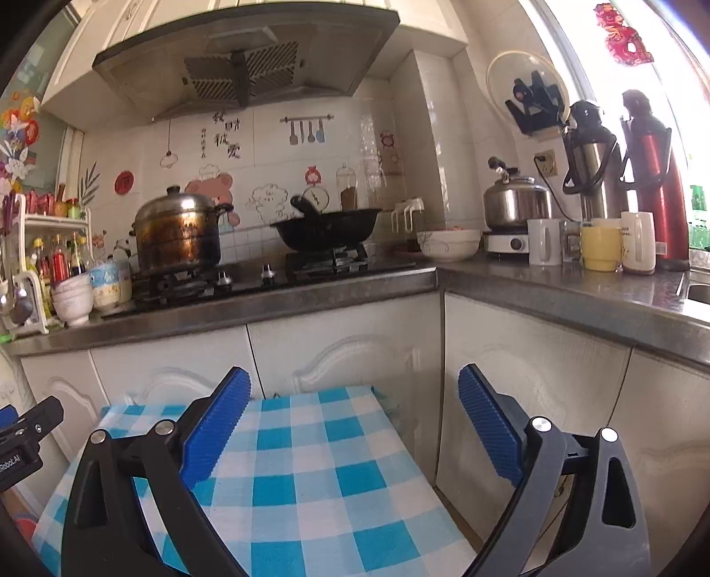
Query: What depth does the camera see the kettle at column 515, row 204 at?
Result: 57 cm
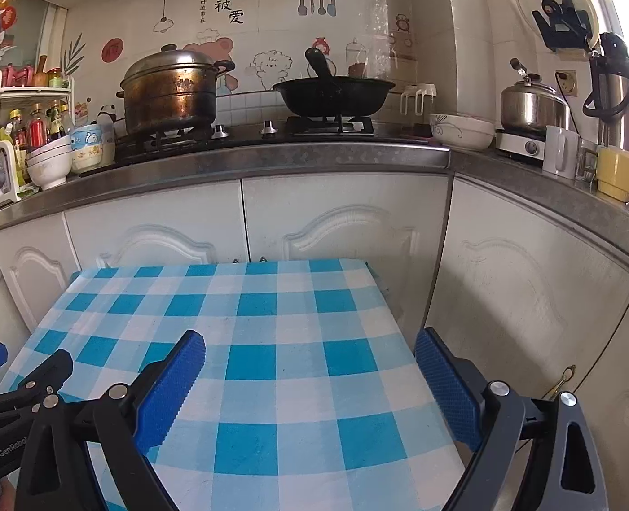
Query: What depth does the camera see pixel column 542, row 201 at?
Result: 27 cm
